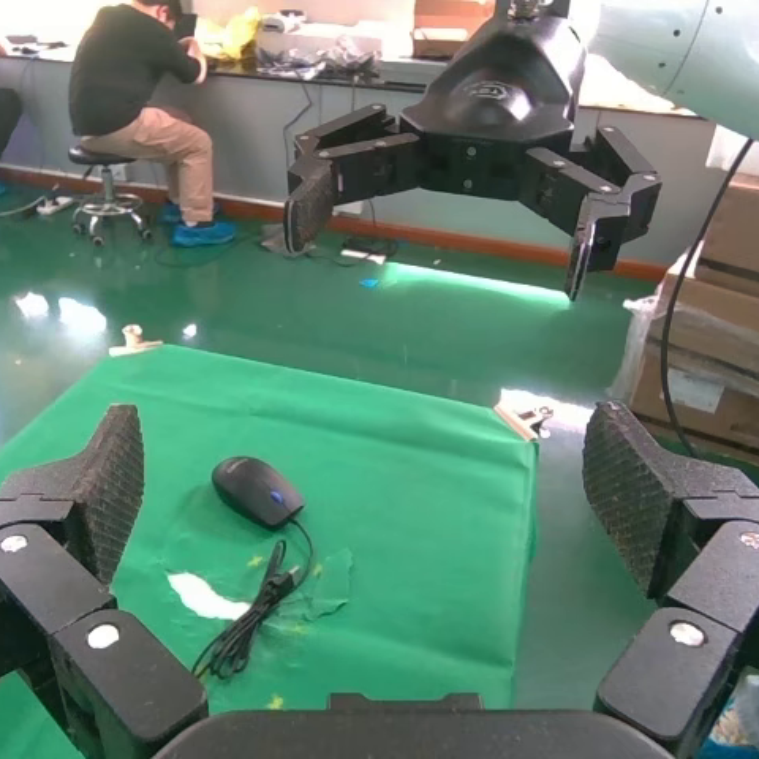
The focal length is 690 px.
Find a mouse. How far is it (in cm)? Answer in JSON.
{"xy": [256, 489], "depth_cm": 68.6}
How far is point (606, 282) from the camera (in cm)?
308.9
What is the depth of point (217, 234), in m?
3.442
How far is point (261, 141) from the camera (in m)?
3.539
